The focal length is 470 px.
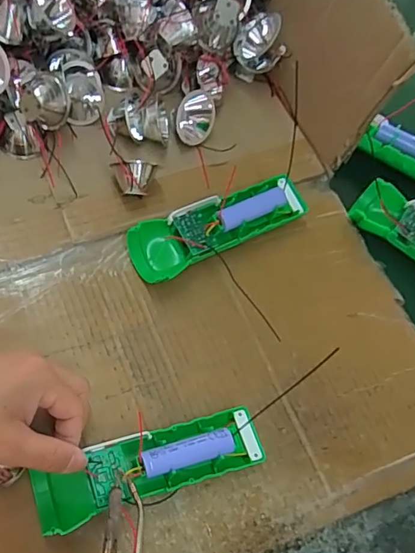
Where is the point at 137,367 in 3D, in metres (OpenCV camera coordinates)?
(-0.055, 0.072, 0.353)

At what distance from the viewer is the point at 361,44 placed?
41.4 centimetres

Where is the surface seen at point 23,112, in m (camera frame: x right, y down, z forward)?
(-0.152, -0.131, 0.385)

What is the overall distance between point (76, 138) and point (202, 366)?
234mm

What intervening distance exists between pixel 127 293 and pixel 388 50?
0.840 feet

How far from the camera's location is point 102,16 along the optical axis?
17.39 inches

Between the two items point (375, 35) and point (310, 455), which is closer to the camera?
point (310, 455)

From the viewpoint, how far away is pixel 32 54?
0.416 m

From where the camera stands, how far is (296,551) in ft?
1.046

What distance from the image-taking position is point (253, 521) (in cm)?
31.8

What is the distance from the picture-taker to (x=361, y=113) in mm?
424

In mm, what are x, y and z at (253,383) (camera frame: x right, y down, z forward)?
(33, 86, 371)

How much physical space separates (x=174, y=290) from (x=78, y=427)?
149mm

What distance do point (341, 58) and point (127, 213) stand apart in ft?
0.684

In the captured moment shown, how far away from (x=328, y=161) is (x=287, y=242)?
0.084 meters

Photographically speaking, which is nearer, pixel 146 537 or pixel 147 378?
pixel 146 537

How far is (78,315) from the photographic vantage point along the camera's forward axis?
1.176 feet

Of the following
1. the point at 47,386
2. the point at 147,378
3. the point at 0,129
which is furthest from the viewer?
the point at 0,129

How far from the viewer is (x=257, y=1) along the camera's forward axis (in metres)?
0.480

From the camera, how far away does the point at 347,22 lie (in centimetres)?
42.0

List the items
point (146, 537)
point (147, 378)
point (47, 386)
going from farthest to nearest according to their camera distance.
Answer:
point (147, 378), point (146, 537), point (47, 386)

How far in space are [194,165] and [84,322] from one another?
17.5cm

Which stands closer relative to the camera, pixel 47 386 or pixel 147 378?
pixel 47 386
